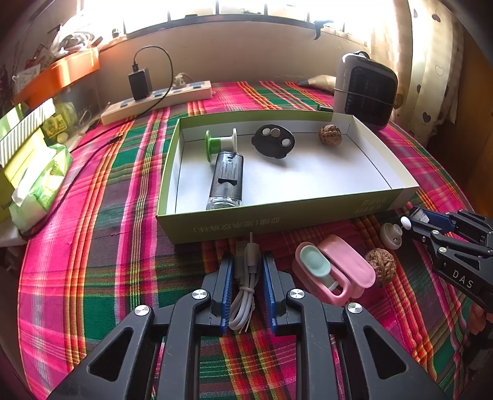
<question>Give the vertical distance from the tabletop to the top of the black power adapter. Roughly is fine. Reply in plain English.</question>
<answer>It reaches 9 centimetres.</answer>
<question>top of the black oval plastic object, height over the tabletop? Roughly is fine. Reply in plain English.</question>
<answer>Its top is 3 centimetres up.</answer>
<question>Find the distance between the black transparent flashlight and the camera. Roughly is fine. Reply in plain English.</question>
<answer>The camera is 14 centimetres from the black transparent flashlight.</answer>
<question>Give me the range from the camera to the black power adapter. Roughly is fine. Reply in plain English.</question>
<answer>Depth: 28 centimetres.</answer>
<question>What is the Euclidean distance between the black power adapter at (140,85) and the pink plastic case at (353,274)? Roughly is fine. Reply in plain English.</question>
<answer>I'd say 45 centimetres.</answer>
